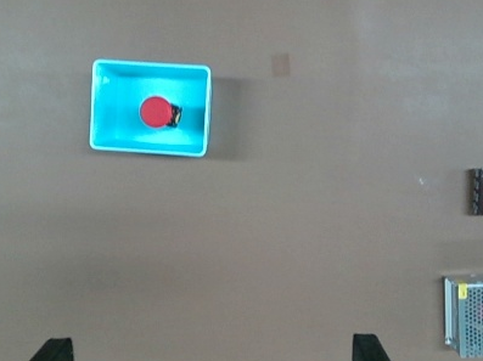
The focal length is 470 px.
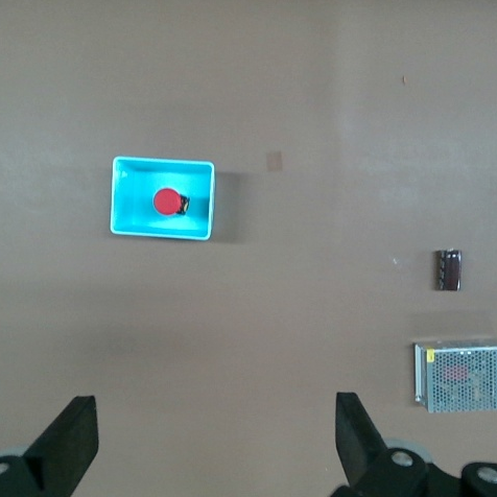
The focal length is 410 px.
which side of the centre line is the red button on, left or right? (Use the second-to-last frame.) left
